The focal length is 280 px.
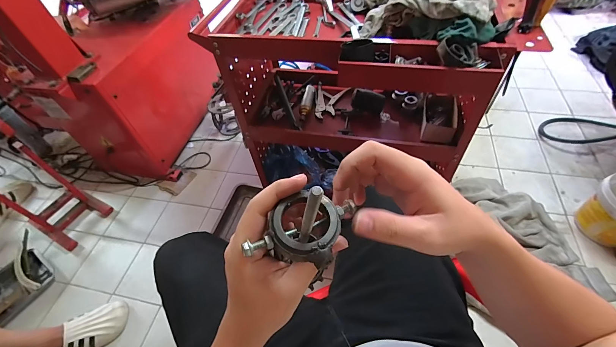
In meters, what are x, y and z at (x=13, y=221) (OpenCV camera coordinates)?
(-1.253, 0.206, 1.204)

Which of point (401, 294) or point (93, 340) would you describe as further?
point (93, 340)

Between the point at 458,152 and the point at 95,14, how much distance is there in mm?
1404

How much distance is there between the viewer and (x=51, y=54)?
864 millimetres

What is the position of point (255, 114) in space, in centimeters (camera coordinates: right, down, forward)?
(-17.4, -19.3, 93.4)

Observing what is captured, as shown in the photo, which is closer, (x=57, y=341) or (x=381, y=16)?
(x=381, y=16)

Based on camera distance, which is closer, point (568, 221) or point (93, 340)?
point (93, 340)

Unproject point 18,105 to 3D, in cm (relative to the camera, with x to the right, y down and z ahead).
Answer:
(-125.2, -29.4, 122.4)

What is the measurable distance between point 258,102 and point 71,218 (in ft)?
3.143

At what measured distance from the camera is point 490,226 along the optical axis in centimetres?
22.6

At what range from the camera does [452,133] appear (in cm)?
81.3

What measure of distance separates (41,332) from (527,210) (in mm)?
1562

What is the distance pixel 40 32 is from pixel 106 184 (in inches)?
25.85

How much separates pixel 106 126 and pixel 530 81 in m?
1.978

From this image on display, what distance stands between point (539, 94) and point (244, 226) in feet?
5.533

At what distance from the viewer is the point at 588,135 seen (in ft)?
3.894

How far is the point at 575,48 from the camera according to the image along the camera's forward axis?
58.74 inches

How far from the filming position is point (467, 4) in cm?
52.3

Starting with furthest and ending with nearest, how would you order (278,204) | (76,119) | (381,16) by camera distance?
(76,119)
(381,16)
(278,204)

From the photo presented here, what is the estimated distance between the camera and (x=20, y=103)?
1223mm

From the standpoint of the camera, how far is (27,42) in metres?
0.806

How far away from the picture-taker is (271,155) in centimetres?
108.7

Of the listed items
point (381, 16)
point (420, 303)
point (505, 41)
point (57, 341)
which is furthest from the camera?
point (57, 341)
